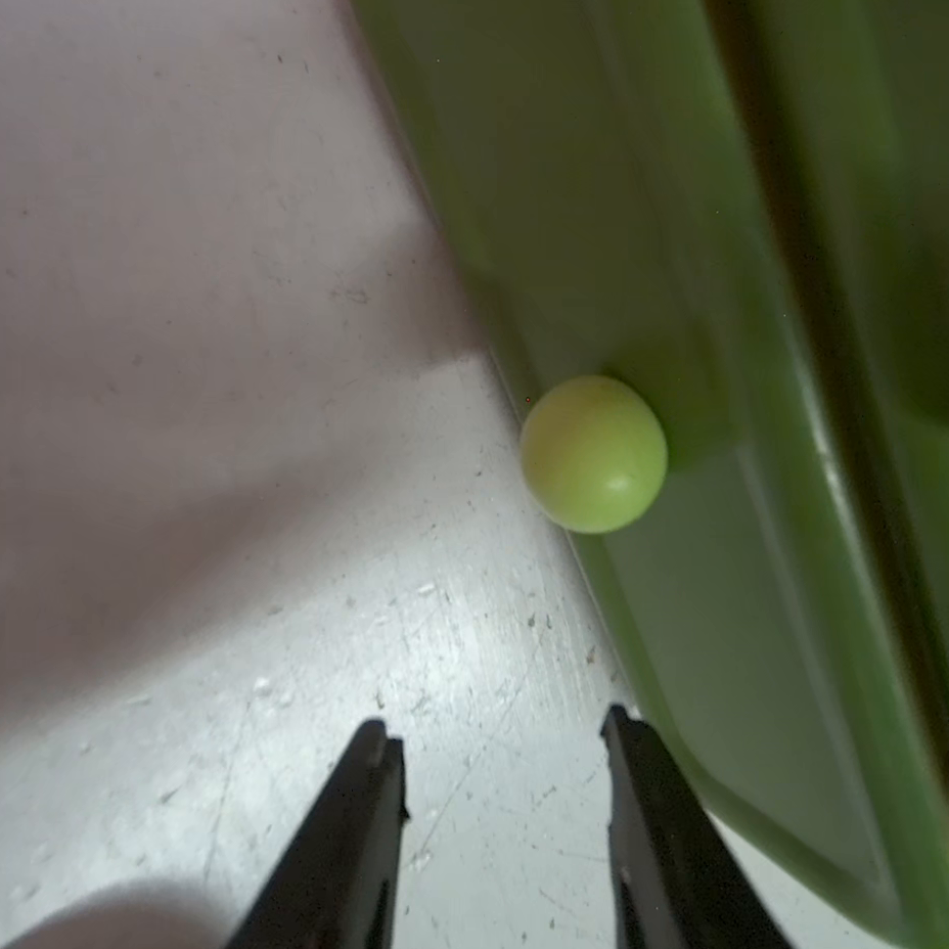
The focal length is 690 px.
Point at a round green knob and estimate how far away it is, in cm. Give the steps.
Position in the image: (595, 444)
Edge pixels: (558, 384), (627, 522)
Size in the image = sqrt((627 - 558)^2 + (522 - 384)^2) = 154 px
Physical size: about 2.4 cm
Distance from the camera = focal length * physical size / size in the image = 690 * 2.4 / 154 = 10.8 cm
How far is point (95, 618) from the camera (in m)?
0.117
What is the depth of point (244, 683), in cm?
13.0
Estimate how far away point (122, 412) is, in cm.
11.8
